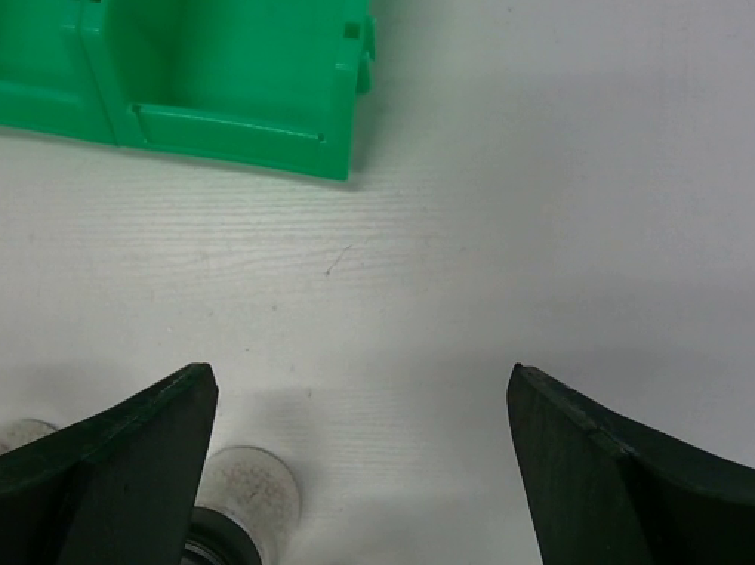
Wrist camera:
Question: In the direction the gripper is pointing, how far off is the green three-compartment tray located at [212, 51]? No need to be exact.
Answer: 23 cm

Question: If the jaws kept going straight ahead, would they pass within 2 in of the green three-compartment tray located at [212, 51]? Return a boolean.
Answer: False

